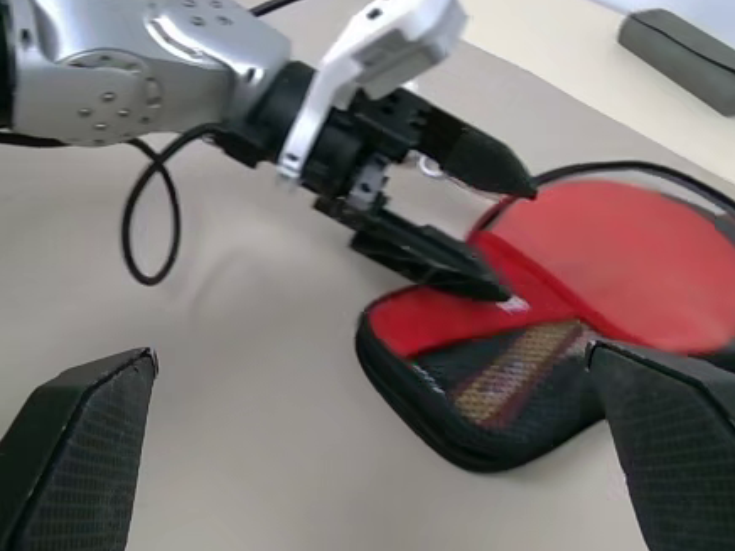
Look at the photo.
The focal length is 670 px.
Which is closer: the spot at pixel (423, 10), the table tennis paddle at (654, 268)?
I'd say the spot at pixel (423, 10).
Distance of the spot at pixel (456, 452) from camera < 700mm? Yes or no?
Yes
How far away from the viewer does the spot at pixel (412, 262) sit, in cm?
Estimated at 36cm.
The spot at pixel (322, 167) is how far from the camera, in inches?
Looks like 13in.
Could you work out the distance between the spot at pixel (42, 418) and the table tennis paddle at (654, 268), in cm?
approx 42cm
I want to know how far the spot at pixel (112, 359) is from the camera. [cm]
Somewhere near 9cm.
